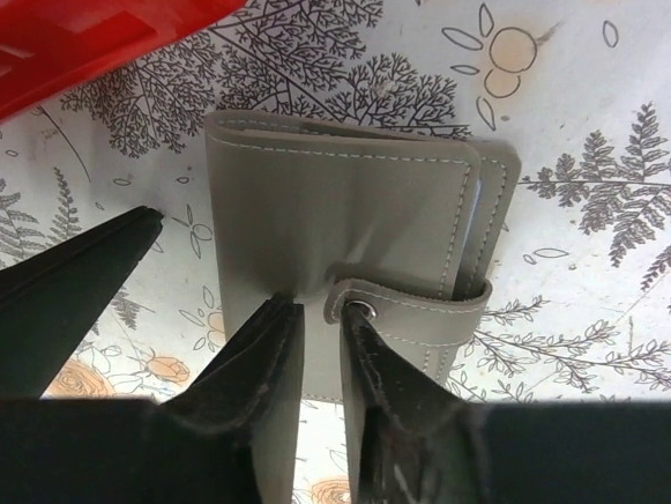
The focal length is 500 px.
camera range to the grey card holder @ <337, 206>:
14 centimeters.
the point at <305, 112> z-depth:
13 centimeters.
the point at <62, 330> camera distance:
15 centimeters.
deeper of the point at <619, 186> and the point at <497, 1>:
The point at <619, 186>.
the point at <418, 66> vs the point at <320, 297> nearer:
The point at <418, 66>.
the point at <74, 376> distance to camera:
23 centimeters.
